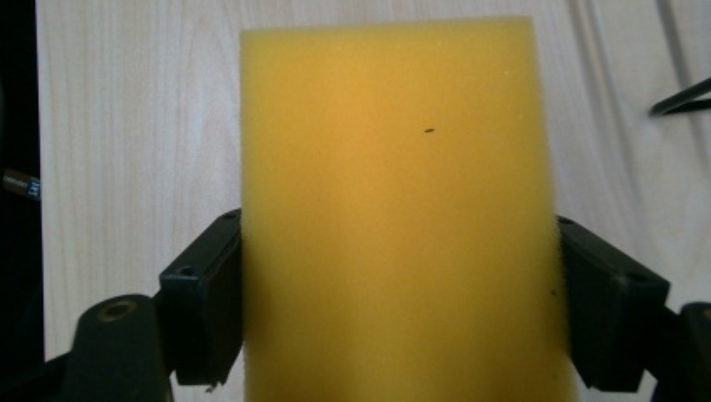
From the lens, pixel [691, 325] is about 5.3 centimeters away.
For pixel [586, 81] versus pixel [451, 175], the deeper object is pixel [586, 81].
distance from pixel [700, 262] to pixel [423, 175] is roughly 13.5 centimeters
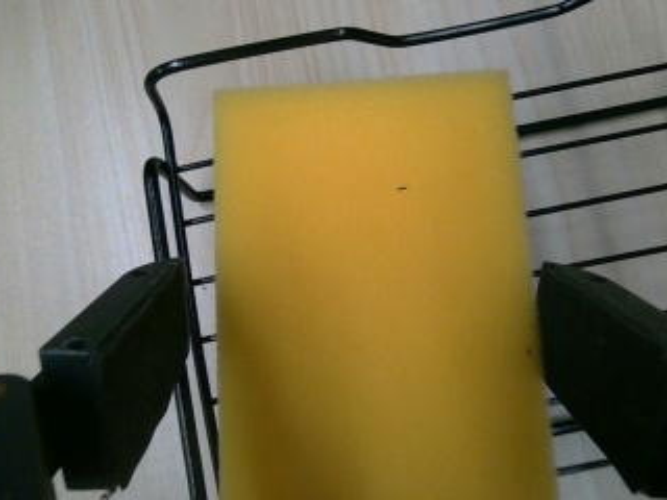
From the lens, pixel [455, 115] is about 8.6 centimeters away.
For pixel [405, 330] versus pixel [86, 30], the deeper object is pixel [86, 30].
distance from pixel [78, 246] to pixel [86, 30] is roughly 9.0 centimeters
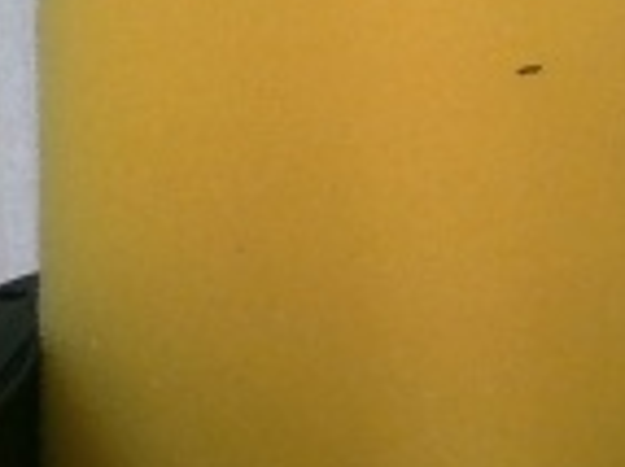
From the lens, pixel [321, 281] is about 7.6 centimeters away.
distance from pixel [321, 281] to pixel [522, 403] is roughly 1.9 centimeters
